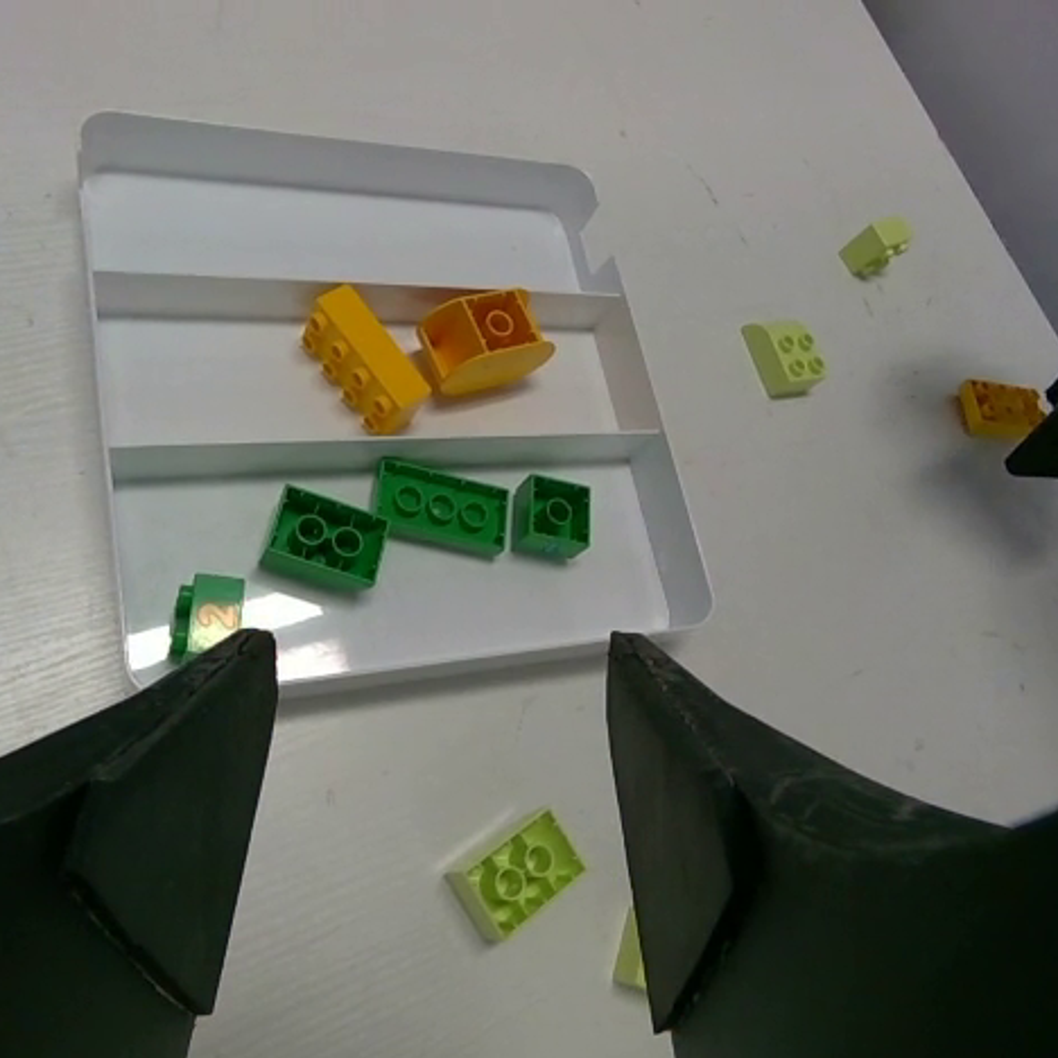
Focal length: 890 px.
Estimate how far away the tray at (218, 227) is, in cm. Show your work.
Real size ≈ 26.7 cm
Edge pixels: (100, 413), (642, 357)
Apparent size = √((642 - 100)² + (413 - 357)²) = 545 px
Distance from the camera = focal length × real size / apparent size = 890 × 26.7 / 545 = 43.6 cm
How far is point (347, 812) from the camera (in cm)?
36.2
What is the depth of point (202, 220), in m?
0.426
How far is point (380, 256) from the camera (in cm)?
45.7
